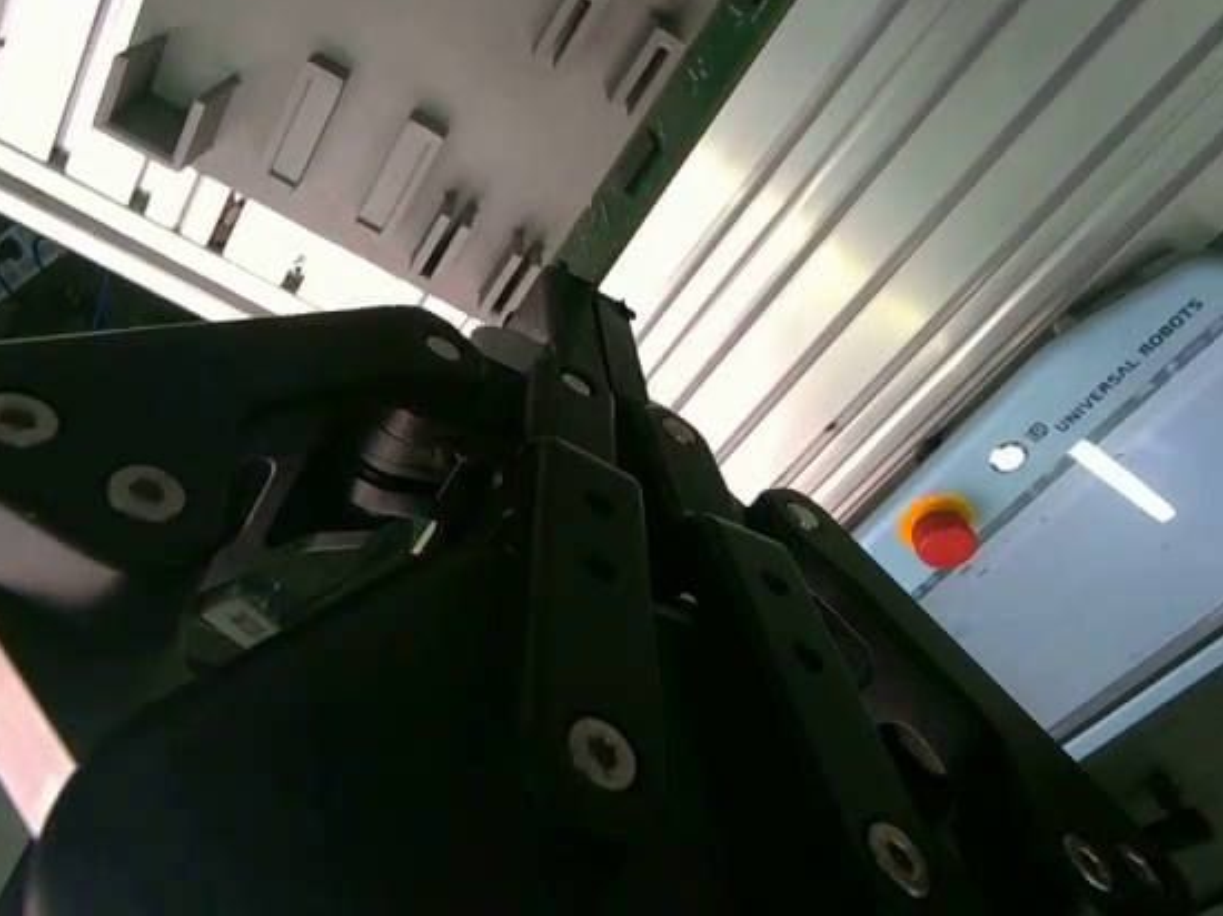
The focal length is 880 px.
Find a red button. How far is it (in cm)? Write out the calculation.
Pixel: (943, 539)
Endpoints: (945, 510), (945, 568)
Apparent size = 568 − 510 = 58 px
Physical size ≈ 2.9 cm
Distance = focal length × physical size / apparent size = 880 × 2.9 / 58 = 44.0 cm
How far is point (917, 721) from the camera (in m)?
0.10
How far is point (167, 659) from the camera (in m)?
0.07
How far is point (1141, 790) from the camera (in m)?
1.93
